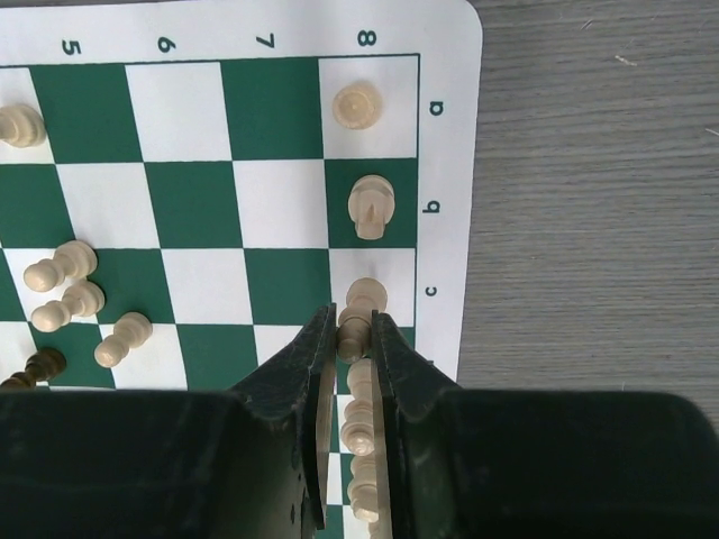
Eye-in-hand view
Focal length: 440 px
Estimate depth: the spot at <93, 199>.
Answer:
Roughly 184mm.
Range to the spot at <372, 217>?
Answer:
Roughly 141mm.
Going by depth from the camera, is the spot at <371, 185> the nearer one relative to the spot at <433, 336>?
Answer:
Yep.
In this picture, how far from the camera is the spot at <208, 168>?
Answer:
Roughly 177mm.
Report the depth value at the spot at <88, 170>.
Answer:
Roughly 180mm.
